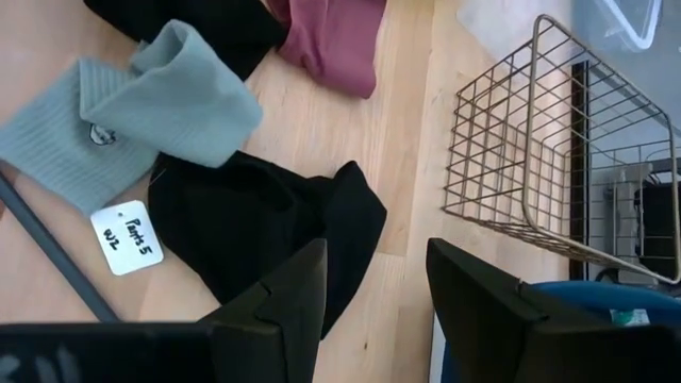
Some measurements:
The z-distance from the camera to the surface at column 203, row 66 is 191 mm.
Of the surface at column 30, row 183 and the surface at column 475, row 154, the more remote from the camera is the surface at column 475, row 154.
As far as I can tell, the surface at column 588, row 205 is 514 mm from the camera.
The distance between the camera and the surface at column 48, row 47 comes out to 245 mm.
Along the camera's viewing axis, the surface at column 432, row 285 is 99 mm out.
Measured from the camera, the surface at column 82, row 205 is 231 mm away.
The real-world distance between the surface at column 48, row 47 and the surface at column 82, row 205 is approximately 120 mm.
